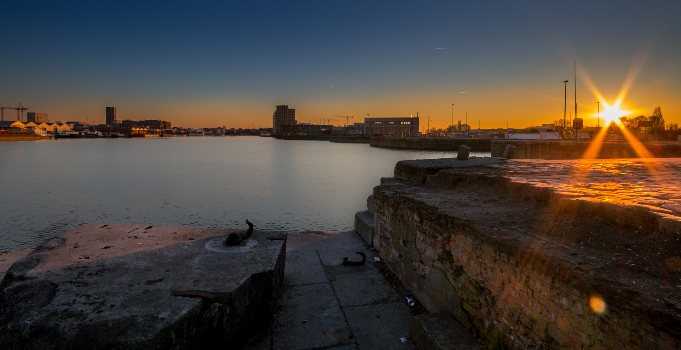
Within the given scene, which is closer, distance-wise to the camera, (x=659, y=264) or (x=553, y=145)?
(x=659, y=264)

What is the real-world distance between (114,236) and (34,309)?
203 centimetres

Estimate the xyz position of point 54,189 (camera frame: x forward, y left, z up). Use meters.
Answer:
(16.94, 15.12, -0.76)

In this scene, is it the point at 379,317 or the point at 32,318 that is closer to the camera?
the point at 32,318

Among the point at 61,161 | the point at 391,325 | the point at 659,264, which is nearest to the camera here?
the point at 659,264

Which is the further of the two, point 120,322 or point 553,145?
point 553,145

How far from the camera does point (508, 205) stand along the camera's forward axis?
382cm

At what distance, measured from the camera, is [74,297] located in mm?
2607

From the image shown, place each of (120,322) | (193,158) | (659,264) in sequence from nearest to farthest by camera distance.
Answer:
(659,264) → (120,322) → (193,158)

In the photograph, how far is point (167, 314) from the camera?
2.40m

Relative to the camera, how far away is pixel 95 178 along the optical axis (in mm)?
21219

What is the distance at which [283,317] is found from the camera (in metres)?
3.68

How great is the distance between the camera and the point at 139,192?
16.3 meters

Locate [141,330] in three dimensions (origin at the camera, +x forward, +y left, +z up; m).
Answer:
(2.22, 1.38, -1.08)

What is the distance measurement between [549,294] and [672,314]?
2.03ft

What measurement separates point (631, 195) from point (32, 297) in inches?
214

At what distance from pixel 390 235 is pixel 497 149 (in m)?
20.6

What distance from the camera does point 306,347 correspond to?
314 cm

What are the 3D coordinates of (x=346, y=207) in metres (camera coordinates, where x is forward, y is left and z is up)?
(13.41, -0.24, -1.34)

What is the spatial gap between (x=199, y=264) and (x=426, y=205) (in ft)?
8.68

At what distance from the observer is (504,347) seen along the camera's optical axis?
2434 mm

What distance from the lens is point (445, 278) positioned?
3.29 m

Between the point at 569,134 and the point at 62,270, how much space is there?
114 feet
